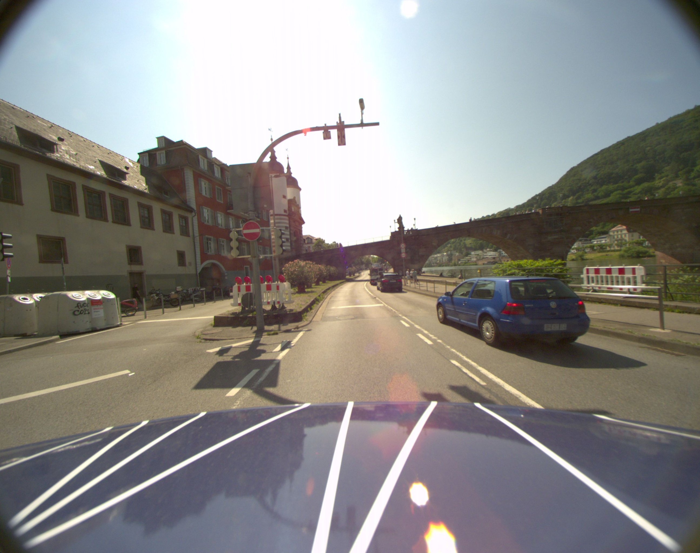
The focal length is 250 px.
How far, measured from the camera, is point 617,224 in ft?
173

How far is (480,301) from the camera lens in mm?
5517

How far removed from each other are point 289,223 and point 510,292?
53.0 meters

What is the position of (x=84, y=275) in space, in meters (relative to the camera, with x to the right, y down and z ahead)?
(-18.50, -0.25, 17.03)

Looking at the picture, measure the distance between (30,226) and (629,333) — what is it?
27111mm

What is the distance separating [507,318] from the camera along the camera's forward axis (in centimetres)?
451

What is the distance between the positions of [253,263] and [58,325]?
33275 mm

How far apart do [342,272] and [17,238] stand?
45.4 m

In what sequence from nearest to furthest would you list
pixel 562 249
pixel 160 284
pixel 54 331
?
pixel 54 331
pixel 160 284
pixel 562 249

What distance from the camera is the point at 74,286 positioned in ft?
53.8

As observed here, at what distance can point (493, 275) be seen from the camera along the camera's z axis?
1583 cm

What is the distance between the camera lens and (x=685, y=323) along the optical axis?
621cm

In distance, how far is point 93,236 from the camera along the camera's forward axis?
58.6 feet

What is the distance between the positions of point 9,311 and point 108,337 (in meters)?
3.76

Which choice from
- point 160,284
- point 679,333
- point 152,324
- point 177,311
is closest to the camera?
point 679,333

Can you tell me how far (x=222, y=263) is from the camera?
33.3 meters

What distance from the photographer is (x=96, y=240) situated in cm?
1803

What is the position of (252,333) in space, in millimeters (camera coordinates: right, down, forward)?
(-3185, 1728, 7920)

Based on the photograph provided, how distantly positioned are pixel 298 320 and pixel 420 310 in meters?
5.81

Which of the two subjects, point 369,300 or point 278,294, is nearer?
point 278,294

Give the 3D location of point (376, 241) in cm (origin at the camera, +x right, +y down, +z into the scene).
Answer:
(521, -798, 5202)

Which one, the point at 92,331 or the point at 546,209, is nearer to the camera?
the point at 92,331
